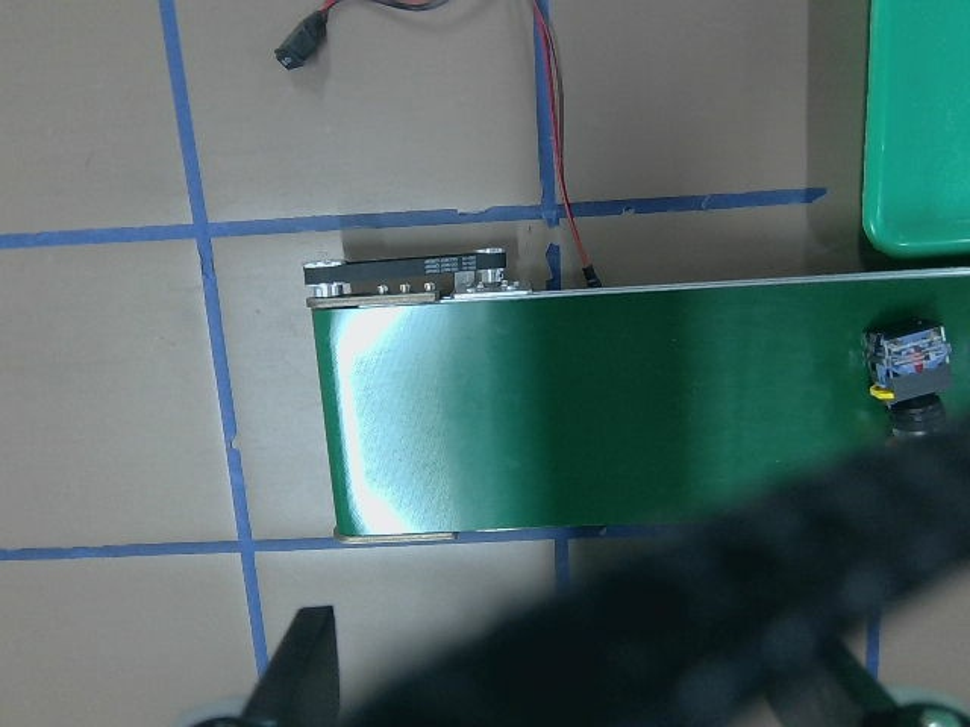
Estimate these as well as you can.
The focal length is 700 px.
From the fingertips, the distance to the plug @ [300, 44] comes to 402 mm.
